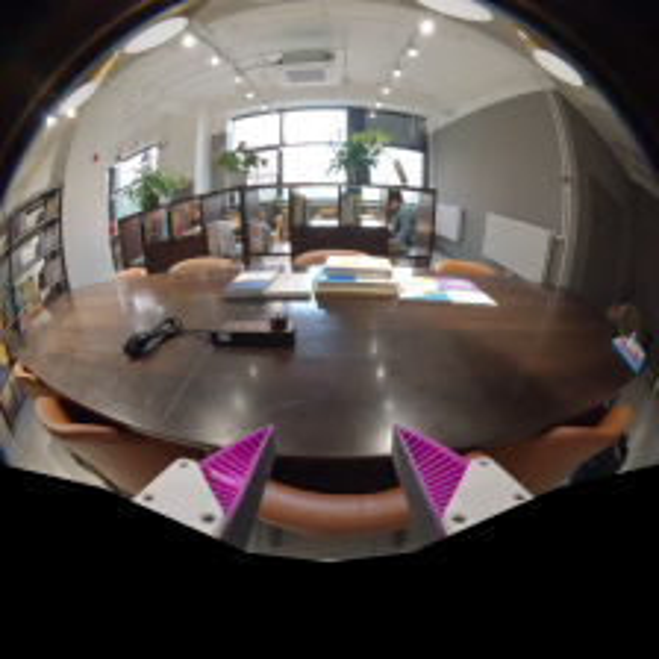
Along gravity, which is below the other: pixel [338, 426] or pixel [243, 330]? Pixel [338, 426]
